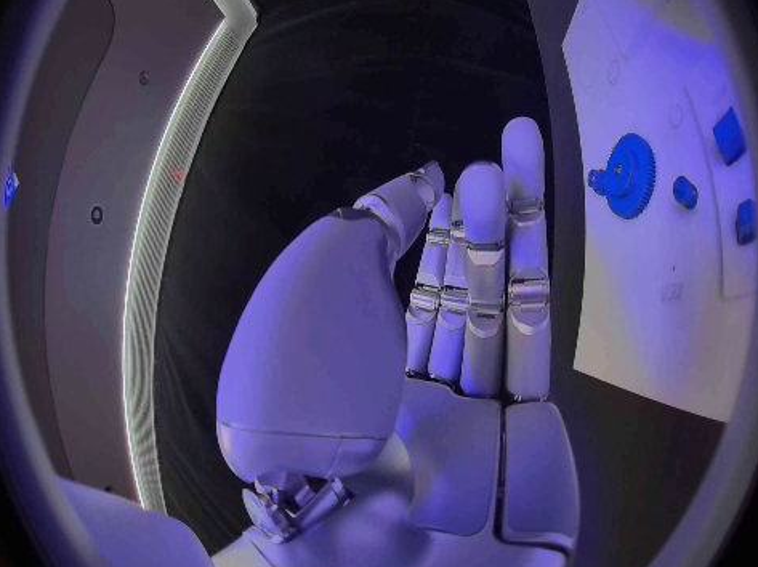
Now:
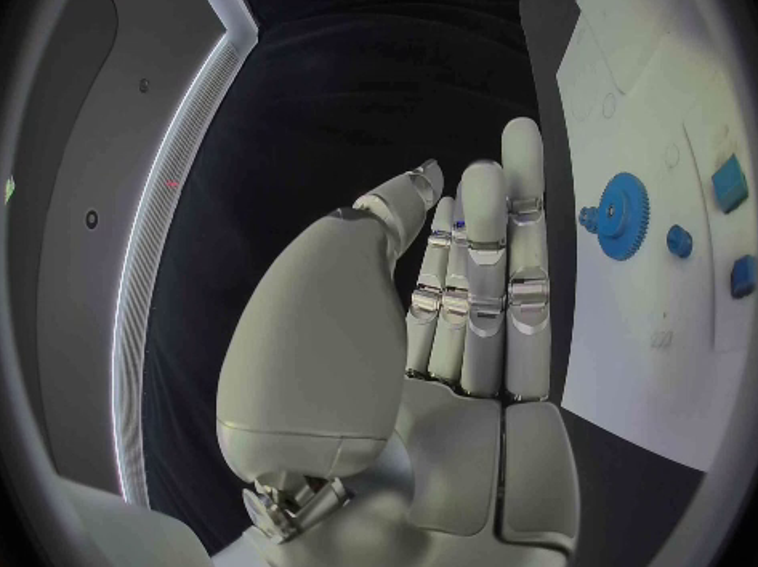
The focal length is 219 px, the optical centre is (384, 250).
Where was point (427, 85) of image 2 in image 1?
[430, 61]
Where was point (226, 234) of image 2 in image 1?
[232, 219]
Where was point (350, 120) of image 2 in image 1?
[354, 99]
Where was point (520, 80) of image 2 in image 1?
[524, 56]
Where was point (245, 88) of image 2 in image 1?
[246, 74]
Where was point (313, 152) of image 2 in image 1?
[317, 132]
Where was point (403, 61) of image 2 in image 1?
[405, 38]
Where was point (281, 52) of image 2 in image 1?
[281, 35]
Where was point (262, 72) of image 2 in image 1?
[262, 57]
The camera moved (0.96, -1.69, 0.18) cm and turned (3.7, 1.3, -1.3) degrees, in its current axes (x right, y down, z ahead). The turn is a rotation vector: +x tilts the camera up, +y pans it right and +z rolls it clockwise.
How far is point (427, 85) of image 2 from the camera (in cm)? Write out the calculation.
Same point in image 1: (430, 61)
Lens distortion: too large to triangulate
Depth ≈ 75.8 cm
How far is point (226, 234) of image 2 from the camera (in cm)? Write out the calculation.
Same point in image 1: (232, 219)
Lens distortion: too large to triangulate
Depth ≈ 82.6 cm
